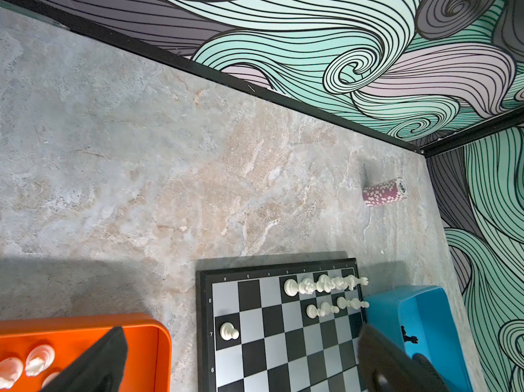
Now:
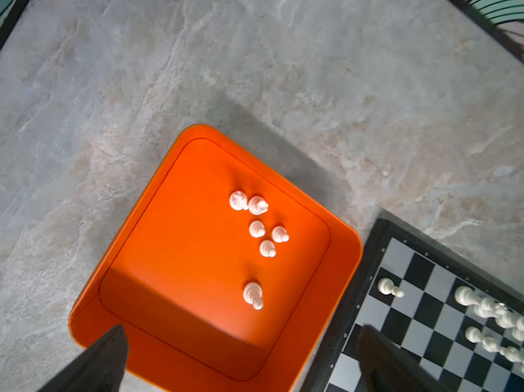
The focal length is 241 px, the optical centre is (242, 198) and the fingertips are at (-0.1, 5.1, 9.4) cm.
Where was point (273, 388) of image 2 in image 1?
out of view
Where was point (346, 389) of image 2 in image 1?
out of view
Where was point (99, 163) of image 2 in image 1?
out of view
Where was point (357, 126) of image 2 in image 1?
[135, 202]
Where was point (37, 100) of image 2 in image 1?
out of view
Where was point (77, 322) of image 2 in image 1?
out of view
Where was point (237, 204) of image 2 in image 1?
out of view
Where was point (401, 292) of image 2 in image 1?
[243, 324]
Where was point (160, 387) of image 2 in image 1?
out of view
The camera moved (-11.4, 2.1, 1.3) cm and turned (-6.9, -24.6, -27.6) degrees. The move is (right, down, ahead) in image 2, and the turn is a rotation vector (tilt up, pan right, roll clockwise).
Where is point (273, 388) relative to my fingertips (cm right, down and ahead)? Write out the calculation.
Same point in image 1: out of view, so can't triangulate
Depth by eye ≈ 22.4 cm
Right of the camera ≈ 2.9 cm
Down from the camera ≈ 16.6 cm
Offset = (right, down, depth) - fingertips = (2.9, 16.6, 22.4) - (-0.1, 5.1, 9.4) = (3.0, 11.5, 13.0) cm
Between the fingers? no
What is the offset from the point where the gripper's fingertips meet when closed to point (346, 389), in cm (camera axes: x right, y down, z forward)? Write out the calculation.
Same point in image 1: out of view, so can't triangulate
Depth by eye ≈ 25.9 cm
Right of the camera ≈ 11.3 cm
Down from the camera ≈ 19.3 cm
Offset = (right, down, depth) - fingertips = (11.3, 19.3, 25.9) - (-0.1, 5.1, 9.4) = (11.4, 14.2, 16.5) cm
Between the fingers? no
